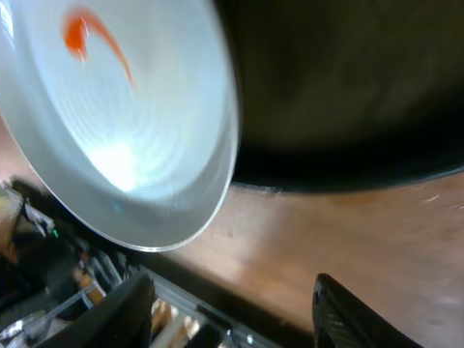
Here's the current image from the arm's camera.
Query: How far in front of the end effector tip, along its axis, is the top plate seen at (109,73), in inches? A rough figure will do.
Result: 5 in
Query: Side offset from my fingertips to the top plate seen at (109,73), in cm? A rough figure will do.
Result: Left: 8 cm
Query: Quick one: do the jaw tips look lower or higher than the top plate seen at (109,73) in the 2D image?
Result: Lower
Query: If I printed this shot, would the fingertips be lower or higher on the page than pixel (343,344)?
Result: Higher
